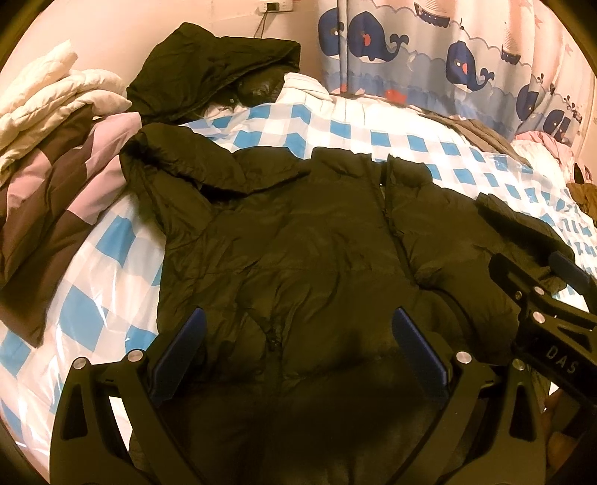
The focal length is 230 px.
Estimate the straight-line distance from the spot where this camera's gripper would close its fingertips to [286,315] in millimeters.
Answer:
53

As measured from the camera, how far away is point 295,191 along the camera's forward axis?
0.316 metres

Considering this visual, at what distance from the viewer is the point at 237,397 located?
0.465 ft

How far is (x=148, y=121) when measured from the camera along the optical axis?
17.57 inches

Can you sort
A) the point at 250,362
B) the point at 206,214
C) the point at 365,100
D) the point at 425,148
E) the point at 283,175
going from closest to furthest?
the point at 250,362
the point at 206,214
the point at 283,175
the point at 425,148
the point at 365,100

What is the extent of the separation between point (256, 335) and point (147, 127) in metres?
0.264

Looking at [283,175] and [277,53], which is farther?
[277,53]

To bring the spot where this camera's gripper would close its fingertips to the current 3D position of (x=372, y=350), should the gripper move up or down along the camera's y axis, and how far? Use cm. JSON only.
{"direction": "down", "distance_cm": 4.5}

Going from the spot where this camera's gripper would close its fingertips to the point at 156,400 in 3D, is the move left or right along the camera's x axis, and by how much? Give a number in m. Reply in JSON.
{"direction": "left", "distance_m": 0.049}

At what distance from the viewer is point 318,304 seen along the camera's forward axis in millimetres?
182

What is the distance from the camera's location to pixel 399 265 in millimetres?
232

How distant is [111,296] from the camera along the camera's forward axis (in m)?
0.193

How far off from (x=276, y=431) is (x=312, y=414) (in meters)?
0.028

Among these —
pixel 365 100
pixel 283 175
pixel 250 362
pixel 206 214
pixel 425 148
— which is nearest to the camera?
pixel 250 362

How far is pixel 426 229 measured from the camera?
28.3 centimetres

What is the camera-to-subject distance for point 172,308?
188mm

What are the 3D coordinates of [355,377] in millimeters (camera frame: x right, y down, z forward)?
(42, 97, 144)

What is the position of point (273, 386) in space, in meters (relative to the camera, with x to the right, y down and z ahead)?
(-0.018, 0.106, 0.148)

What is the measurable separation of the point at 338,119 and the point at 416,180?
12.14 inches

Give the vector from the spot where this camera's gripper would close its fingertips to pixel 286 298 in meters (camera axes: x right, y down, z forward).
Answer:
(-0.009, 0.010, 0.057)

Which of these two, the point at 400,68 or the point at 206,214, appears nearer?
the point at 206,214

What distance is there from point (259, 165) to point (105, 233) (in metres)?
0.244

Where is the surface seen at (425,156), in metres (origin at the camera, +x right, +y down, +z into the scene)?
(0.324, -0.220, 0.490)

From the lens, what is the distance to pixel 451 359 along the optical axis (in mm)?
64

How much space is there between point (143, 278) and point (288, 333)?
0.182 m

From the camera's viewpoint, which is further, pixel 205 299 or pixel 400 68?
pixel 400 68

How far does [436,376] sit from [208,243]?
217 mm
